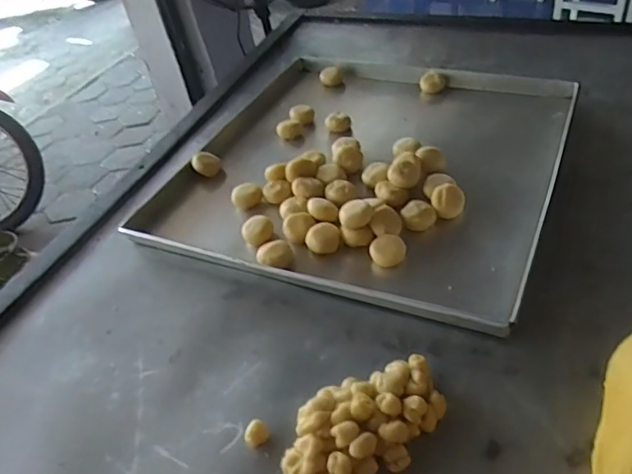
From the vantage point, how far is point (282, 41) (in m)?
1.156

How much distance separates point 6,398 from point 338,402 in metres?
0.349

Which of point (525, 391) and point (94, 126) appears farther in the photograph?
point (94, 126)

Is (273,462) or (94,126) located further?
(94,126)

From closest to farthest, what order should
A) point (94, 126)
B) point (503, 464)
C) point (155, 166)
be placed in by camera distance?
point (503, 464) → point (155, 166) → point (94, 126)

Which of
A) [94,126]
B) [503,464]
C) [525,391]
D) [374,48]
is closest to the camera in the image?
[503,464]

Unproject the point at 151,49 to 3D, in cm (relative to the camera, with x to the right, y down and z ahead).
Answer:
(-53.5, -61.2, 177.5)

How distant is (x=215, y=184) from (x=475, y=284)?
0.414m

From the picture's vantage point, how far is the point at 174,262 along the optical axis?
0.681m

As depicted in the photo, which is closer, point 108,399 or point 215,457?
point 215,457

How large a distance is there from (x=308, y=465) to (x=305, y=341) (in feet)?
0.476

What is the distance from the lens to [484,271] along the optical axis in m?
0.582

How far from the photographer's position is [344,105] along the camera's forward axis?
0.944 m

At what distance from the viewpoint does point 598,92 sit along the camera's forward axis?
2.718 feet

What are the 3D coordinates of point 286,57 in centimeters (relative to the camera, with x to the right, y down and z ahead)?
(-5.9, -36.3, 108.0)

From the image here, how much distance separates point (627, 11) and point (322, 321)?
92.80 inches

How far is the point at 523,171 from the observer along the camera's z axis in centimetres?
68.5

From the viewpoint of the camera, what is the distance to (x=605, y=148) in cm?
68.2

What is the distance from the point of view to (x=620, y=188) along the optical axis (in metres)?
0.624

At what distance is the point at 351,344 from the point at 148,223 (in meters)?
0.345

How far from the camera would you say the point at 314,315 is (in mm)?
584

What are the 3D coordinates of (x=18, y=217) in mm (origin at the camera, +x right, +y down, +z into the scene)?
(-1094, -71, 2048)

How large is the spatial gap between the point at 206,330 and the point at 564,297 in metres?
0.384
